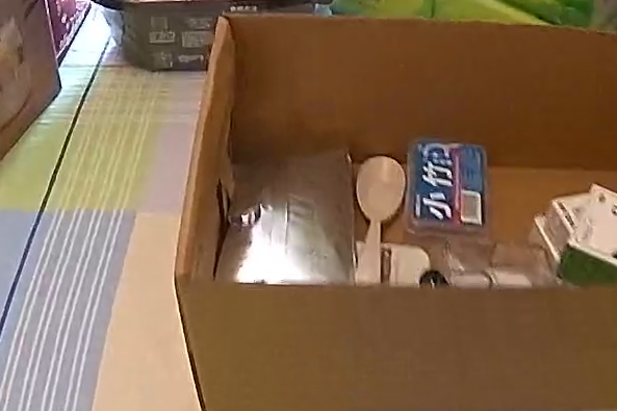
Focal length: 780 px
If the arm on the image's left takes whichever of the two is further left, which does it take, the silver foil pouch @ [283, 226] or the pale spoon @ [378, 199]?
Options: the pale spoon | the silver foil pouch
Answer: the silver foil pouch
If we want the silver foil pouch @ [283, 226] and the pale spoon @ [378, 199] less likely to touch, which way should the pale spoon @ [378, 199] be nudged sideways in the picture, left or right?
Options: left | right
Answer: right
